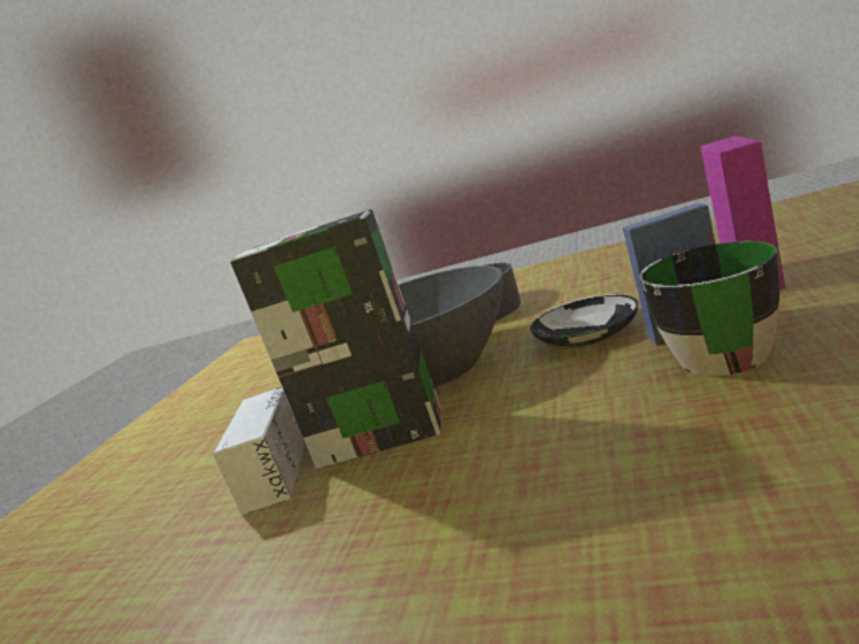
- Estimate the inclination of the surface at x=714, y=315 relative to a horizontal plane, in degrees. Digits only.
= 82
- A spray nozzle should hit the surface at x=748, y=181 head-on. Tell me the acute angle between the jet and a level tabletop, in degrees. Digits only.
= 0
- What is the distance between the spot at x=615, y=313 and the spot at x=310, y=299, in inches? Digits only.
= 8.1
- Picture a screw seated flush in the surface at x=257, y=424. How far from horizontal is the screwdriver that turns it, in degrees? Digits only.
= 90
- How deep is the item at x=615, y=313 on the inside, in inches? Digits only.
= 0.4
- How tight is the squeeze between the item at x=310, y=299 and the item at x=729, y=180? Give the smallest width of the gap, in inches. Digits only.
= 7.6
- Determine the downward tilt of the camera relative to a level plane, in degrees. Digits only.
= 15
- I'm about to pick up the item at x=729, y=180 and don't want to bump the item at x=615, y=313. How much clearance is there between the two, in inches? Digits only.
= 2.4
